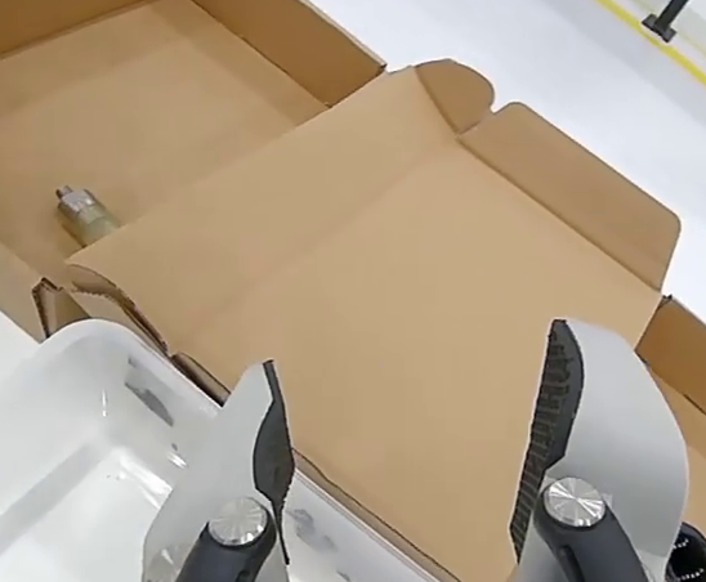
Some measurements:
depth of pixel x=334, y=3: 187.5 centimetres
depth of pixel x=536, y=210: 47.1 centimetres
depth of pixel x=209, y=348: 33.6 centimetres
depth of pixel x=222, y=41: 55.7 centimetres
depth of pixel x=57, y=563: 30.6 centimetres
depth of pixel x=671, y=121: 212.1 centimetres
